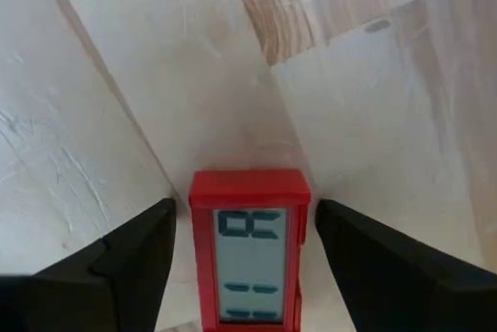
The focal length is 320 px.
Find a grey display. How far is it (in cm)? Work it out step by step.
Pixel: (250, 229)
Opposite edges: (217, 265), (284, 265)
Size in the image = 284 - 217 = 67 px
True size ~ 2.0 cm
Depth = focal length * true size / size in the image = 320 * 2.0 / 67 = 9.6 cm
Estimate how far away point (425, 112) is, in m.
0.09
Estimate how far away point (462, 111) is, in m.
0.09
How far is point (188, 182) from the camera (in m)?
0.10
